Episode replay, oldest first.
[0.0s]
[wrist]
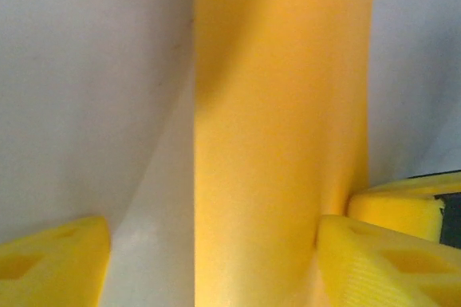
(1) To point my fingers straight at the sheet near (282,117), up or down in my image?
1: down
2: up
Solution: 2
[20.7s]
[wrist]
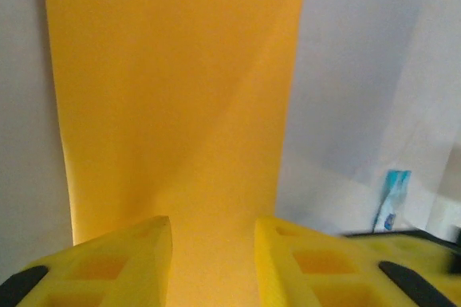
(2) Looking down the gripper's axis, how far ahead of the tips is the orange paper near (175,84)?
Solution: 2.0 centimeters
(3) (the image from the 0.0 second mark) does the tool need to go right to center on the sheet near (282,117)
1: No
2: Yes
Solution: 2
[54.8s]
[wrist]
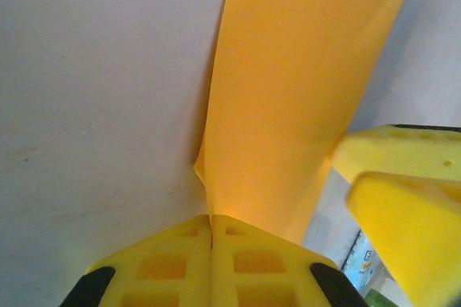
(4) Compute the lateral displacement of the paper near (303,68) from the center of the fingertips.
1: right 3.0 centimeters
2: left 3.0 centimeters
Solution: 1
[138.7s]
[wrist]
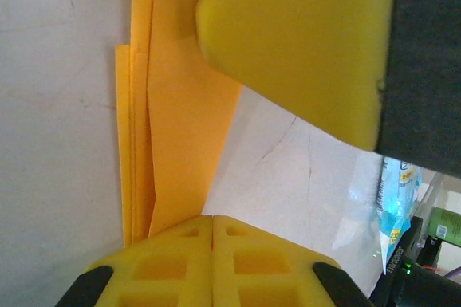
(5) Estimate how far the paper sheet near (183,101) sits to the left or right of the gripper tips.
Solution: left 0.8 centimeters
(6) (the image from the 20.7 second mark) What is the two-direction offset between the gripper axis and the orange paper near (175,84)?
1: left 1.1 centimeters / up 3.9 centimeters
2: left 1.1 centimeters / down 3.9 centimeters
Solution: 1
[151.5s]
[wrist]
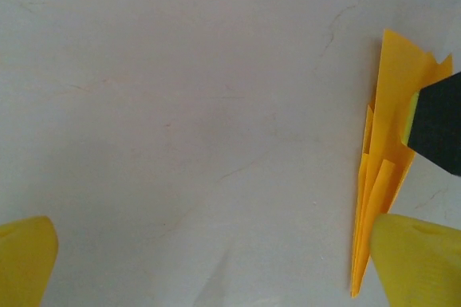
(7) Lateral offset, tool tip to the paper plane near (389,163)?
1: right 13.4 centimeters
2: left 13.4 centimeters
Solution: 1
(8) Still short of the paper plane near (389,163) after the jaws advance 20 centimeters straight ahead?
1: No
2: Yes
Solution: 1
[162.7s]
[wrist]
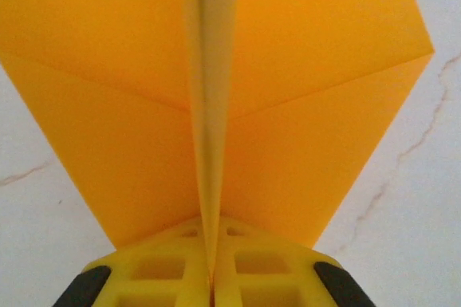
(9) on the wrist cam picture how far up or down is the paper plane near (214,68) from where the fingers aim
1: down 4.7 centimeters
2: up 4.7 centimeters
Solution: 2
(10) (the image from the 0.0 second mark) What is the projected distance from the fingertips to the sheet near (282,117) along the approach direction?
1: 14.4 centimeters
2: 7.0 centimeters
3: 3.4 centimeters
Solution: 3
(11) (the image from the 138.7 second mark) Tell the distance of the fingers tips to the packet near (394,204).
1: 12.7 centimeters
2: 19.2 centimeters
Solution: 2
